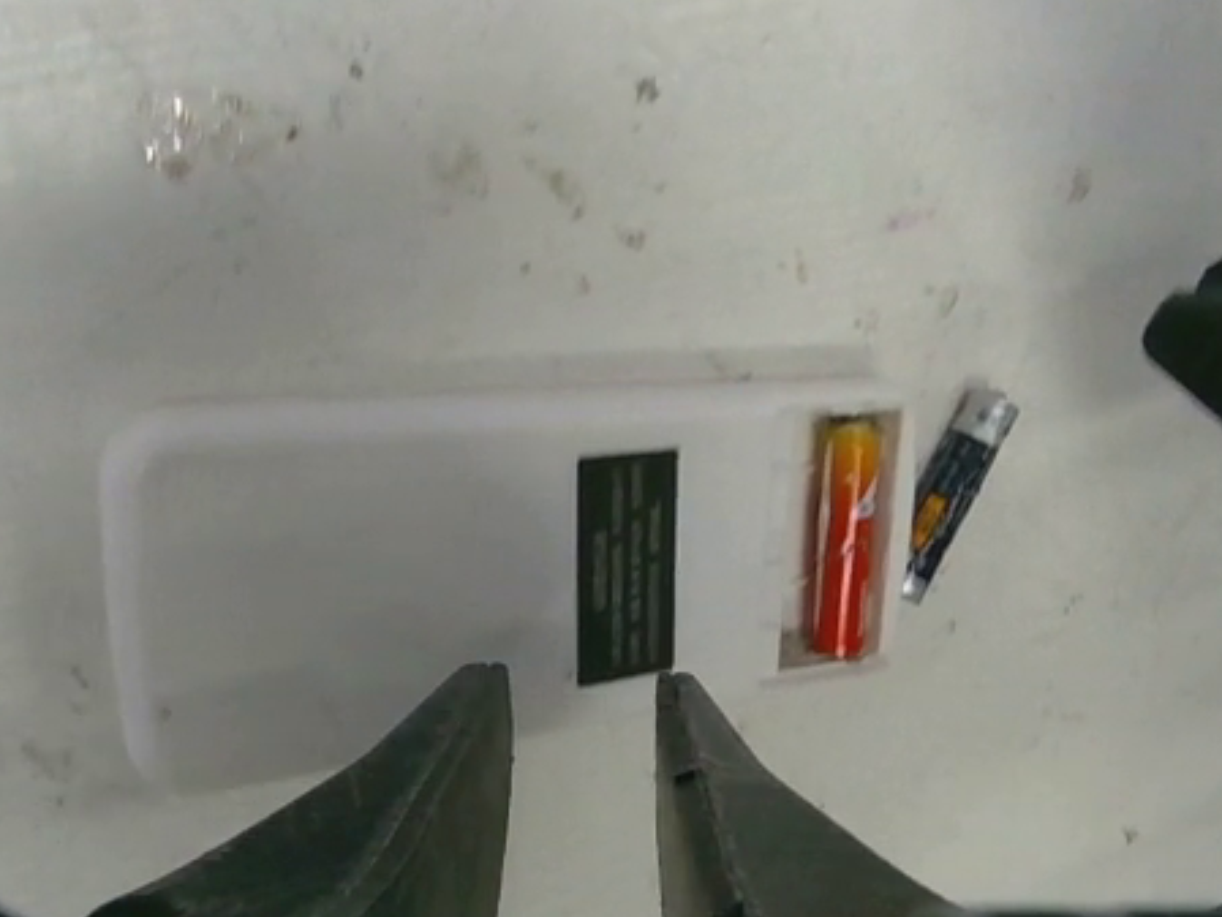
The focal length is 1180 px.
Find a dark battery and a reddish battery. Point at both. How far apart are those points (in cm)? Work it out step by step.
Dark battery: pixel (986, 417), depth ≈ 22.1 cm
Reddish battery: pixel (847, 439), depth ≈ 20.1 cm
Gap across the image ≈ 3.1 cm
Depth gap = 22.1 − 20.1 = 2.0 cm
Total distance = √(gap across the image² + depth gap²) = √(3.1² + 2.0²) = 3.7 cm
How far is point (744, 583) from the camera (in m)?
0.197
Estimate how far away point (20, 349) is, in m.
0.155
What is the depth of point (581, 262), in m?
0.186
